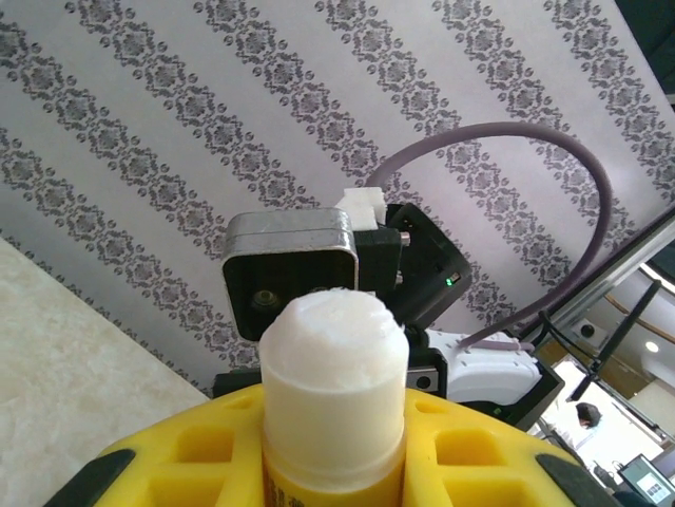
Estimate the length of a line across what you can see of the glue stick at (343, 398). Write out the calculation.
Actual size ≈ 2.1 cm
Edge pixels: (265, 398), (404, 398)
Apparent size = 404 - 265 = 139 px
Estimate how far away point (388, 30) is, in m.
0.64
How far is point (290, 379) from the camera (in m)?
0.06
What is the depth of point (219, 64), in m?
0.63
